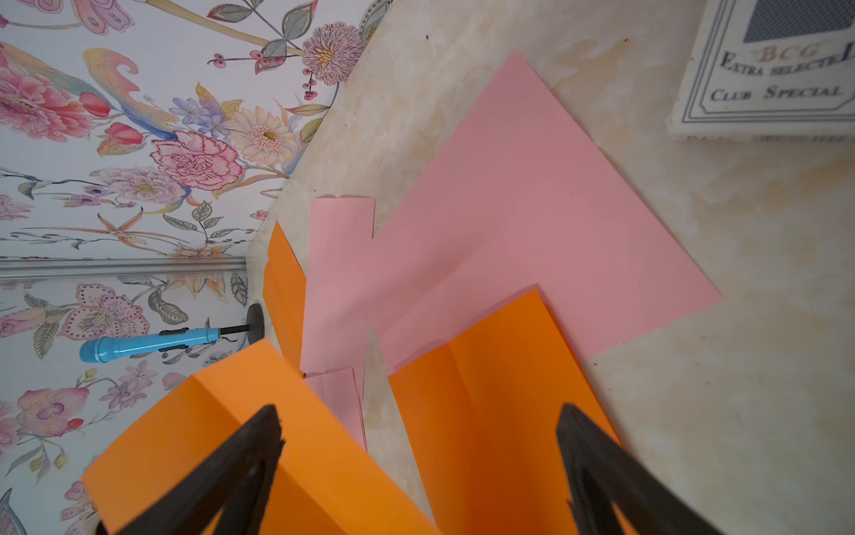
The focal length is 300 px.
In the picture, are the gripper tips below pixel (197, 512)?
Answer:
No.
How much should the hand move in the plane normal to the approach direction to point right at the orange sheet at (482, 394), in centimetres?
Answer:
It's 5.3 cm to the right and 12.3 cm down.
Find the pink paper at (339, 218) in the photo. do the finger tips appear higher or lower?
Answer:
The finger tips are lower in the photo.
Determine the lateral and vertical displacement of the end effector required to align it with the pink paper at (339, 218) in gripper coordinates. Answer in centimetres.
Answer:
Aligning the claw with the pink paper at (339, 218) in gripper coordinates takes 12.2 cm to the left and 6.6 cm down.
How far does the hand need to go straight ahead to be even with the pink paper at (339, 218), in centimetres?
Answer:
36.8 cm ahead.
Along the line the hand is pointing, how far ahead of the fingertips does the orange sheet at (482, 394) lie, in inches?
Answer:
About 4.6 in, forward only.
